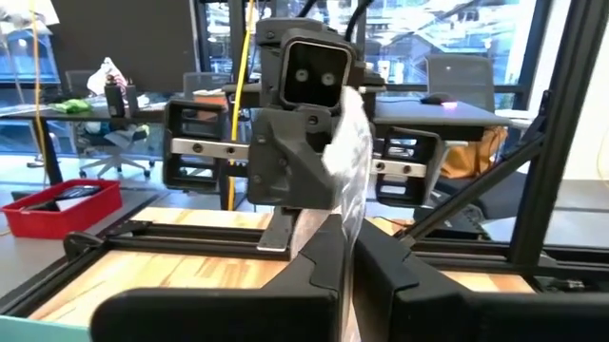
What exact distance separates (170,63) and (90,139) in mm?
957

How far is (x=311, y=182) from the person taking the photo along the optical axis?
15.0 centimetres

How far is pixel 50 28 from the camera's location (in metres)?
2.754

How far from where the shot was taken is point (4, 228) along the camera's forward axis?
2007mm

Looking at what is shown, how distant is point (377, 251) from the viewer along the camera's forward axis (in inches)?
2.87

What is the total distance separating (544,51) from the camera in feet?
8.650

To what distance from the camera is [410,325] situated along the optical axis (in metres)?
0.048

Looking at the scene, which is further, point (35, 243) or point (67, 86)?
point (67, 86)

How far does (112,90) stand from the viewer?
167.5cm

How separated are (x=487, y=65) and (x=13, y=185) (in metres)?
3.644

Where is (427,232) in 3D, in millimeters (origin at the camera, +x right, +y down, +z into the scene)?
(206, 100, 526)

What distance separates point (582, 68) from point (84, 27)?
3530 mm

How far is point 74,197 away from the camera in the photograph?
2068mm

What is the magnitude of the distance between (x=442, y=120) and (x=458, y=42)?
255.5 centimetres

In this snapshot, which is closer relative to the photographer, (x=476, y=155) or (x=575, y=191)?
(x=476, y=155)

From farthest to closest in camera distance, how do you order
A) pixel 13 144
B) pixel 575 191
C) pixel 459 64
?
pixel 13 144, pixel 575 191, pixel 459 64

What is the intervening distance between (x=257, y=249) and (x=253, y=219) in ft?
0.424

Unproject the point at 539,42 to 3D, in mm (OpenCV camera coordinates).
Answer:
(2034, -1158, 2672)

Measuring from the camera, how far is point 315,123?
213 mm

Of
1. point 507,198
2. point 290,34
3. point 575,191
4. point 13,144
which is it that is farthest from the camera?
point 13,144

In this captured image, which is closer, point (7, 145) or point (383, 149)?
point (383, 149)

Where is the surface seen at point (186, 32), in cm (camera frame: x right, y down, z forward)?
(-106.8, -125.7, 271.8)

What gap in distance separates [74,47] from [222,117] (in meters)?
3.503
